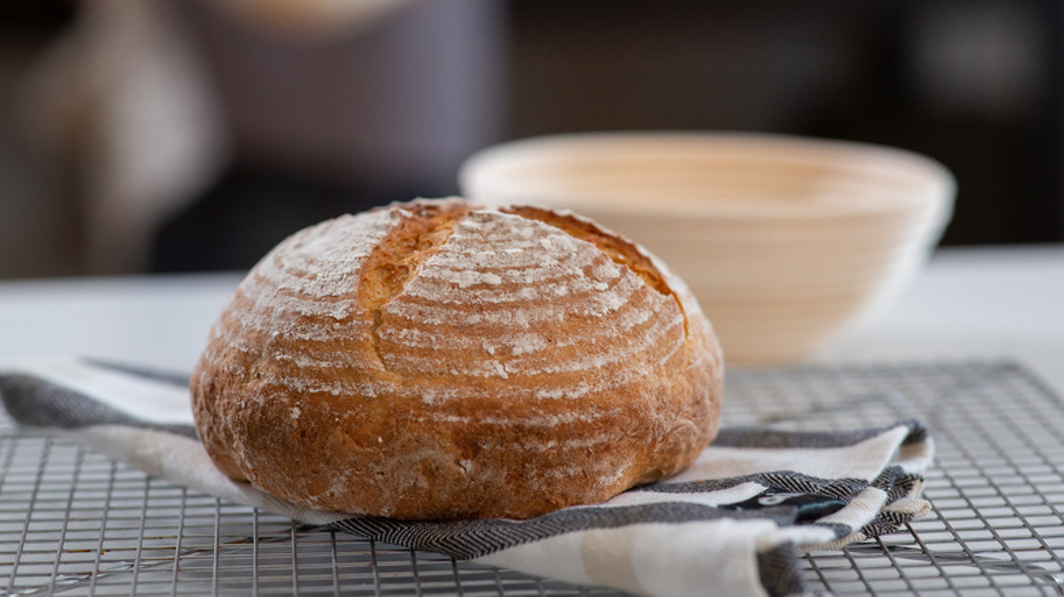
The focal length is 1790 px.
Q1. how far is it point (438, 494) to the banneton basket at (742, 222)
Roughly is fine. Don't use digits.
A1. Ten inches.

Q2. nearer the camera? point (471, 265) or point (740, 353)
A2. Point (471, 265).

Q3. Which is more close to camera, point (438, 494) or point (772, 391)?
A3. Point (438, 494).

Q4. What's the range from the camera to the banneton basket? Roughly is fine. Don't use digits.
A4. Thirty-one inches.

